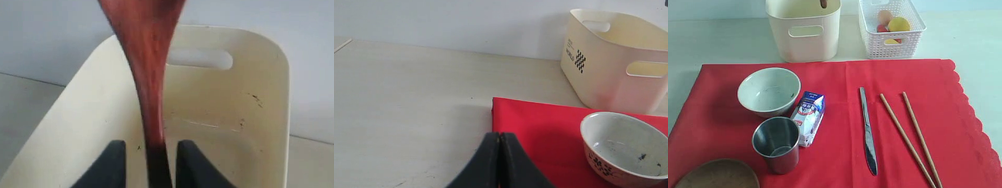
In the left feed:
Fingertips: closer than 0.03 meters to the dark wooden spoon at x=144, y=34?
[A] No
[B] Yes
[A]
